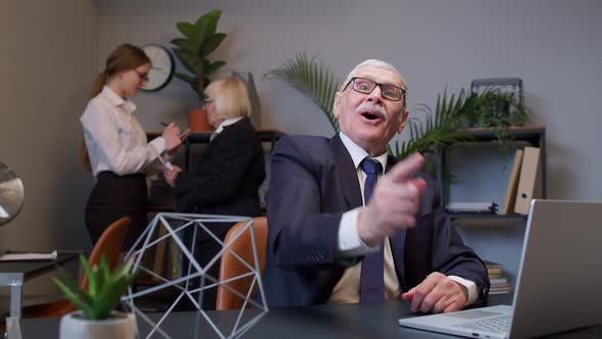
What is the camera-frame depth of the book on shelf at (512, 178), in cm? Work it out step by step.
Edge pixels: (523, 149), (504, 214)
Real span parallel to the image plane ≈ 39.7 cm
Span in the image = √((523 - 504)² + (214 - 149)²) = 68 px
Focal length ≈ 640 px
Distance from the camera = focal length × real span / span in the image = 640 × 39.7 / 68 = 373.6 cm
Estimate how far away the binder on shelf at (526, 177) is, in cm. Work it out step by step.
Edge pixels: (536, 147), (525, 215)
Real span parallel to the image plane ≈ 39.8 cm
Span in the image = √((536 - 525)² + (215 - 147)²) = 69 px
Distance from the camera = focal length × real span / span in the image = 640 × 39.8 / 69 = 369.2 cm
